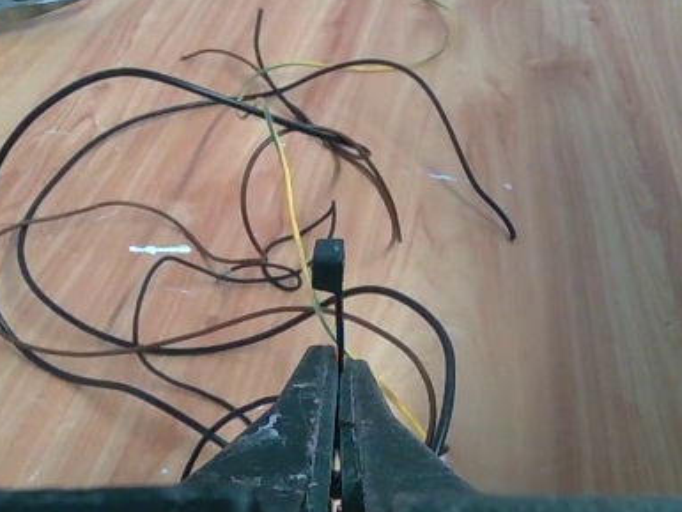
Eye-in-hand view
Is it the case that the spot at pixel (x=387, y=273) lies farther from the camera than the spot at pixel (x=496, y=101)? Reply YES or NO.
NO

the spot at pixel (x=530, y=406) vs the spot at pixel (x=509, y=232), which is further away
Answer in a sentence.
Comparing the spot at pixel (x=509, y=232) and the spot at pixel (x=530, y=406), the more distant object is the spot at pixel (x=509, y=232).

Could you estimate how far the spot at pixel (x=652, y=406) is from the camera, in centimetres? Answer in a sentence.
The range from the camera to the spot at pixel (x=652, y=406) is 26 centimeters.

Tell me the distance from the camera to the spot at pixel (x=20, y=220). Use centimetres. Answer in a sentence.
Relative to the camera, the spot at pixel (x=20, y=220) sits at a depth of 30 centimeters.

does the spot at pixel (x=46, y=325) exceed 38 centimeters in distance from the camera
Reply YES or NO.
NO

